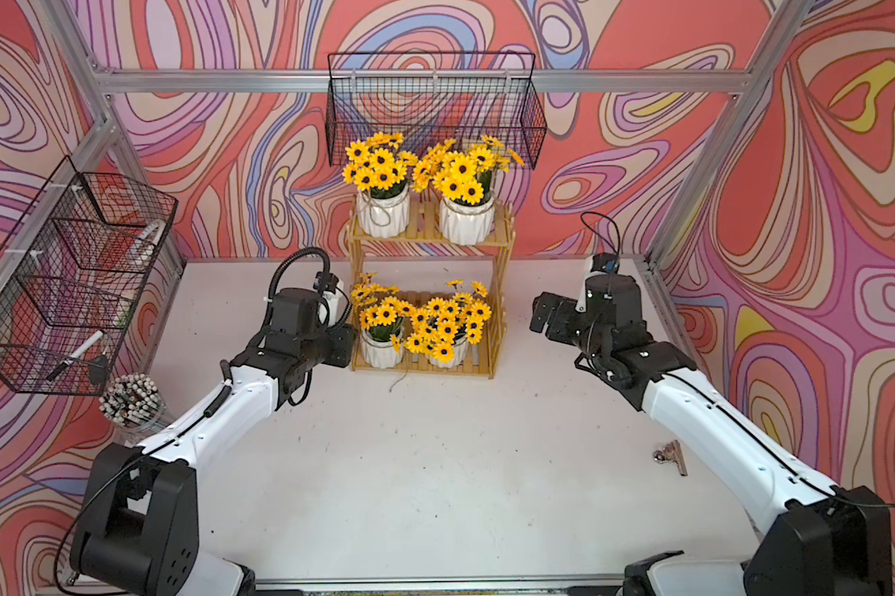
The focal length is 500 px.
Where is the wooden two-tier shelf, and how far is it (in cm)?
(422, 301), 89.9 cm
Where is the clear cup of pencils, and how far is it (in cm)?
(133, 402), 77.1 cm
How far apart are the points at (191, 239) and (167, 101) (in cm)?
35.1
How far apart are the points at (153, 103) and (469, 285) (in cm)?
69.5
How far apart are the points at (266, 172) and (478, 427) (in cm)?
69.4
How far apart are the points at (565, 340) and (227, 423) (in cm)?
50.5
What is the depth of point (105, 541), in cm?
43.9
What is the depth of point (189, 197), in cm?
112.5
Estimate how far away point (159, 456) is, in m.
0.46
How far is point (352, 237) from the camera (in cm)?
88.7
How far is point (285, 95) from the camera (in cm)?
96.2
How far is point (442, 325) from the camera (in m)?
0.88
